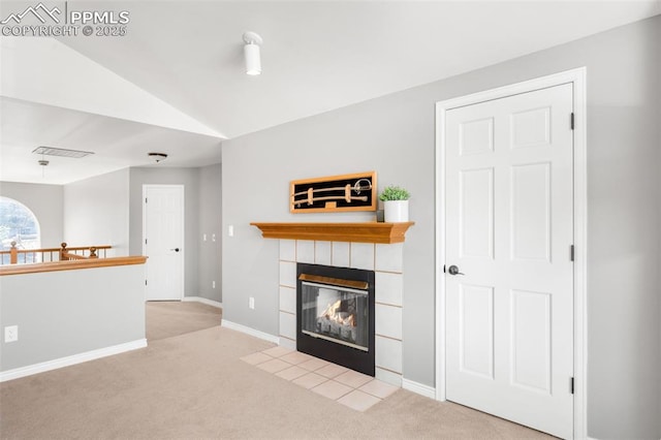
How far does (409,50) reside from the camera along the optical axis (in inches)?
96.2

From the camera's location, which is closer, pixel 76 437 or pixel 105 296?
pixel 76 437

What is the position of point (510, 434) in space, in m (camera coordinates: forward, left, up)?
(2.21, -1.07, -1.27)

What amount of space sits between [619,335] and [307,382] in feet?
6.80

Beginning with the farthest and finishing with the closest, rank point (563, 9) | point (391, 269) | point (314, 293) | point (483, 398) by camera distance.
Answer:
point (314, 293) → point (391, 269) → point (483, 398) → point (563, 9)

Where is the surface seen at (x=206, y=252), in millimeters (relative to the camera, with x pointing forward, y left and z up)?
(6246, 2076, -543)

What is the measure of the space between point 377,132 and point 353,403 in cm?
204

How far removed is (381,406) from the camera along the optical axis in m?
2.56

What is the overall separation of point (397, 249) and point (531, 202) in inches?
39.4

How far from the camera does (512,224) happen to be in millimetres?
2350

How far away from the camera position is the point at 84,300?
3453 mm

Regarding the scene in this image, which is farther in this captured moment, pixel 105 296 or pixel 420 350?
pixel 105 296

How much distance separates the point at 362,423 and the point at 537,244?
1540mm

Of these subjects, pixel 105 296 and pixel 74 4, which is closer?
pixel 74 4

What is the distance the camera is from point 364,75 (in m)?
2.80

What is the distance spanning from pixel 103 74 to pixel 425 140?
2773 millimetres

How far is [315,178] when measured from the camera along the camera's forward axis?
352 centimetres

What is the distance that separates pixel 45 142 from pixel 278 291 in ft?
10.7

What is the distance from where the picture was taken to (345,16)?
2.26 m

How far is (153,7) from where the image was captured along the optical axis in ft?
7.99

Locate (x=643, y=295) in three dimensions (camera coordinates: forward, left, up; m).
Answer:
(1.92, -1.61, -0.39)

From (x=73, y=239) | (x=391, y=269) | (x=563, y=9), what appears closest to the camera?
(x=563, y=9)

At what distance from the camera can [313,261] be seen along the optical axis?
11.7 feet
